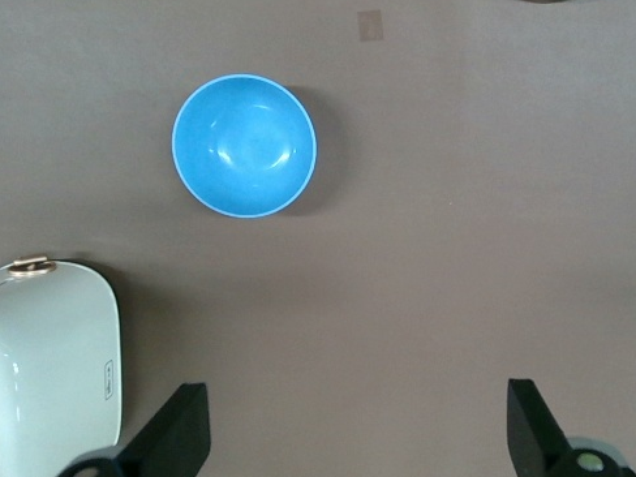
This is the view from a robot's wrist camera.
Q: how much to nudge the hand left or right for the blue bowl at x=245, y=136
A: 5.6 in to the left or so.
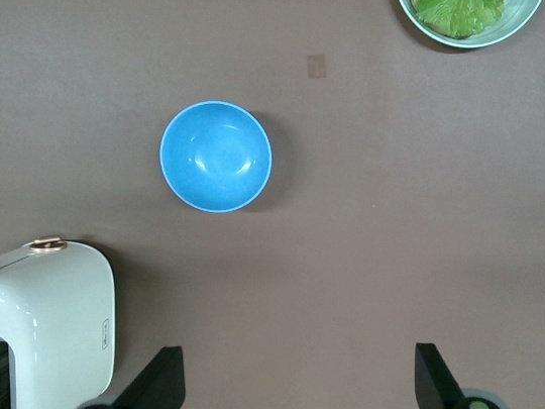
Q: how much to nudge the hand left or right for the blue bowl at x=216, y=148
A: 5.4 in to the left or so.
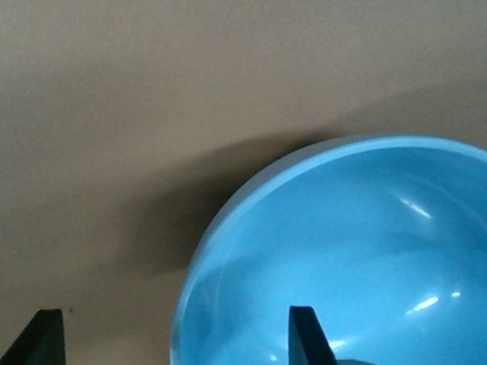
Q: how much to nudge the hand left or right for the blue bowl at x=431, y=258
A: 4.0 in to the right or so.
